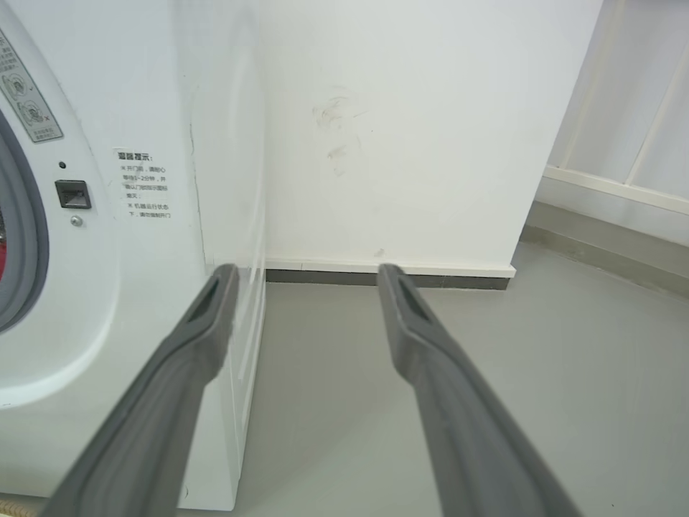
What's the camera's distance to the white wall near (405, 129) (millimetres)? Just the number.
845
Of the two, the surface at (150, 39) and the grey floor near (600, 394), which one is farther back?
grey floor near (600, 394)
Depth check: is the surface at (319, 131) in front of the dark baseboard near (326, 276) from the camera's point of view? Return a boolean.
True
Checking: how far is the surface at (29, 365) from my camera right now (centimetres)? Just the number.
33
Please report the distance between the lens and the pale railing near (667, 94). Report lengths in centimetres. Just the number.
117
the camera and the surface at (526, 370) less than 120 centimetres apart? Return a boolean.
True
